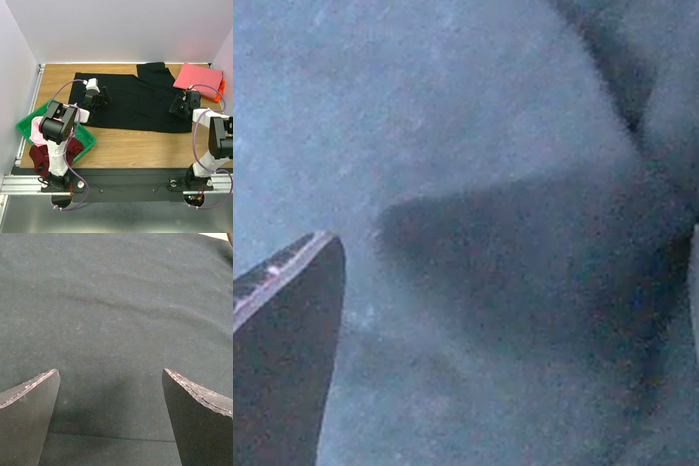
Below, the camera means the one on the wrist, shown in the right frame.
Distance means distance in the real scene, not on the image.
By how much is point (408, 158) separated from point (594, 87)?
0.036 m

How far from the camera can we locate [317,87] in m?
0.158

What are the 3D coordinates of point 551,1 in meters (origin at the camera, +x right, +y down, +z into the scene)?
(0.014, -0.039, 0.141)

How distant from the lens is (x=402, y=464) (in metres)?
0.171

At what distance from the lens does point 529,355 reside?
0.513 ft

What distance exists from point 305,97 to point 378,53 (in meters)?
0.017

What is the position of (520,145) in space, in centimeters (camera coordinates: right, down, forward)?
(0.9, -1.5, 14.6)

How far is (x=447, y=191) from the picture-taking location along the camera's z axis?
0.499 ft

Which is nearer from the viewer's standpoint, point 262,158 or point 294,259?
point 294,259

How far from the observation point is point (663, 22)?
0.136m

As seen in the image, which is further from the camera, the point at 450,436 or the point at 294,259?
the point at 450,436

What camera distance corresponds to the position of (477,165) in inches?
5.87

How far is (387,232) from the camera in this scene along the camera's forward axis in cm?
15.8

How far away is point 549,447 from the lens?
0.160 m

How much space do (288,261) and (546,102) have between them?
0.162 ft

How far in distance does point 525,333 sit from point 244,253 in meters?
0.058

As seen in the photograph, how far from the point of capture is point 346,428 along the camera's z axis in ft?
0.567

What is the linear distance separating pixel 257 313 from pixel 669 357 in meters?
0.078

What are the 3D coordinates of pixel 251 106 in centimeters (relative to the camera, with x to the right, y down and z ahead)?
(-4.1, -2.4, 16.4)

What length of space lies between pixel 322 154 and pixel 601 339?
0.061 meters

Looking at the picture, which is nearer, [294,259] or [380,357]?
[294,259]
